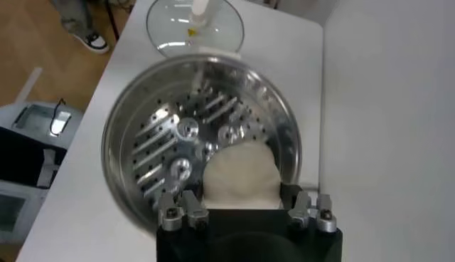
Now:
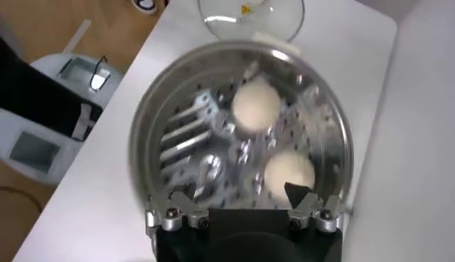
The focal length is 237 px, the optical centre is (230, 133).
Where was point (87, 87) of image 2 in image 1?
[48, 133]
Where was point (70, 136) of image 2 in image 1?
[35, 185]
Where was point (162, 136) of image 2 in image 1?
[132, 150]
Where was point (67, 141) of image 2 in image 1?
[32, 191]
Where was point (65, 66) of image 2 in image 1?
[20, 115]
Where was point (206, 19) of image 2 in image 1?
[158, 47]
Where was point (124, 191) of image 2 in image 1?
[104, 217]
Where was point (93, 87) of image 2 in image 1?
[54, 131]
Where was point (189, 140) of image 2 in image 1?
[158, 149]
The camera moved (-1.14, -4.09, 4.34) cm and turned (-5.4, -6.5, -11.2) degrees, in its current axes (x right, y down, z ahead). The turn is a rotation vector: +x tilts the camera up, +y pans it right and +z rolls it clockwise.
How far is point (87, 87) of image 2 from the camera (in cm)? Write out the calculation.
Match in image 1: (48, 133)
Lens distortion: small
Without the rotation = (48, 133) rotated by (5.4, 6.5, 11.2) degrees = (91, 81)
Parallax in y = 81 - 87 = -6 px, too small to triangulate
Depth by eye ~ 108.4 cm
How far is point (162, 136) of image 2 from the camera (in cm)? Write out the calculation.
Match in image 1: (132, 150)
Lens distortion: small
Without the rotation = (132, 150) rotated by (5.4, 6.5, 11.2) degrees = (163, 111)
Parallax in y = 111 - 136 = -25 px
Pixels from centre = 111 - 133 = -22 px
Depth = (focal length * move down - pixels from centre * move ahead) / parallax = (237 * (-4.09) - (-22) * 4.34) / (-25) = (-969.33 - (-95.48)) / (-25) = -873.85 / (-25) = 35.0 cm
